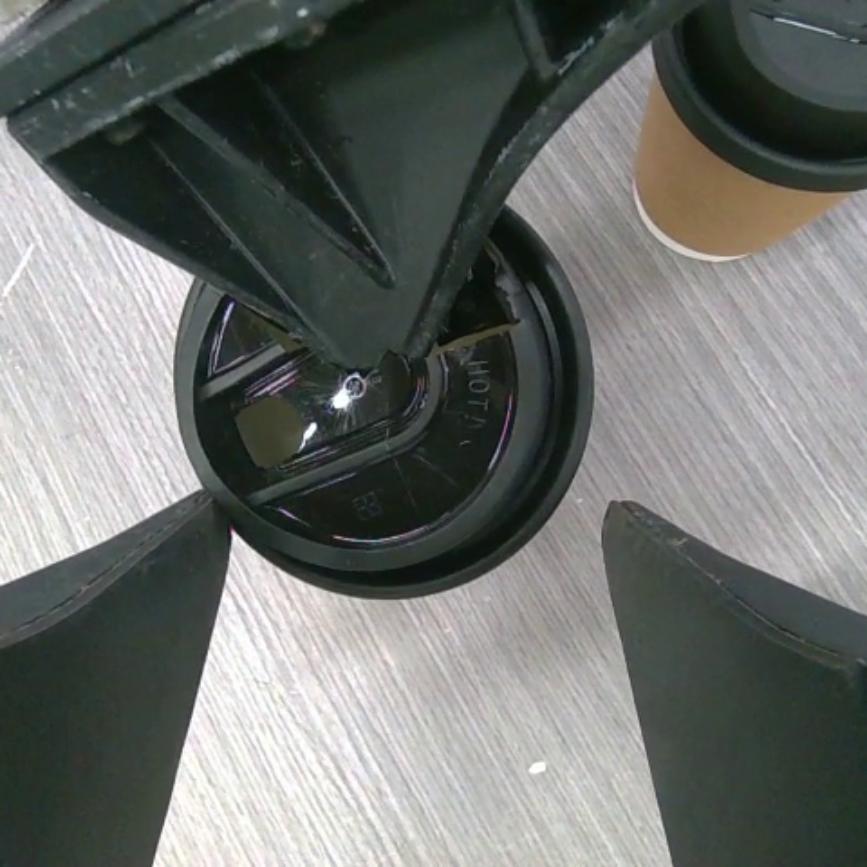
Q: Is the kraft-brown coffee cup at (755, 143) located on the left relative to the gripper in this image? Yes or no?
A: no
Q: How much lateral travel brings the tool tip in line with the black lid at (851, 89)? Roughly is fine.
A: Maybe 103 millimetres to the right.
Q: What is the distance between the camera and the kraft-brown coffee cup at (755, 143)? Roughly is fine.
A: Maybe 178 millimetres.
